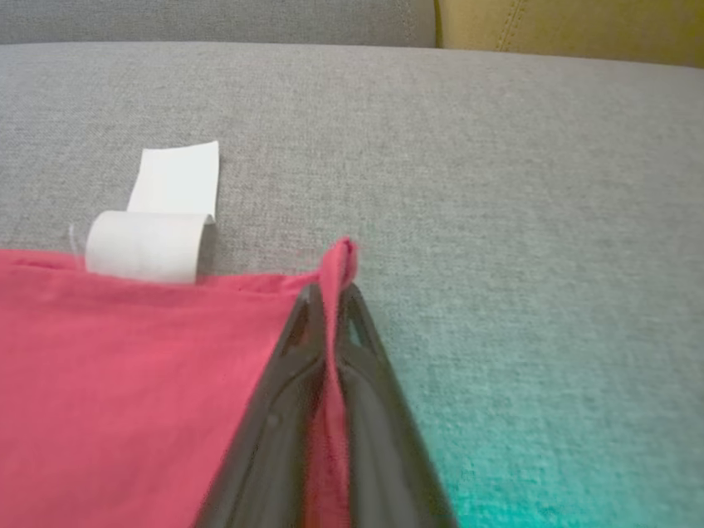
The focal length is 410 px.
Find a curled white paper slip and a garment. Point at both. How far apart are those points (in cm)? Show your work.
Curled white paper slip: at (144, 244), depth ≈ 10.4 cm
Garment: at (22, 389), depth ≈ 8.7 cm
Offset in the image plane ≈ 3.8 cm
Depth offset = 10.4 - 8.7 = 1.7 cm
Distance = √(offset in the image plane² + depth offset²) = √(3.8² + 1.7²) = 4.2 cm
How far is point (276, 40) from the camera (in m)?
0.325
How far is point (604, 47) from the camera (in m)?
0.278
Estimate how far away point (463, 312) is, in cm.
10.4
